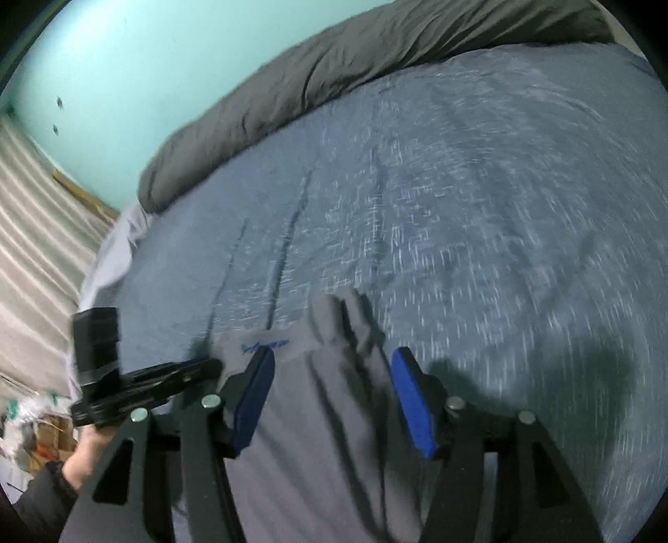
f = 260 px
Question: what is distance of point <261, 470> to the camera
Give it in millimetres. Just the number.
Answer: 169

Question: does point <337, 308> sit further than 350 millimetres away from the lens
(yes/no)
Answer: no

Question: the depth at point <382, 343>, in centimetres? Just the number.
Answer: 17.6

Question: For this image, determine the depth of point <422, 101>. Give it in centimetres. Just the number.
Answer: 31.5

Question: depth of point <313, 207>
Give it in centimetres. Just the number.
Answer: 31.0

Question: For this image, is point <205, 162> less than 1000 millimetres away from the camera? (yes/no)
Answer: yes

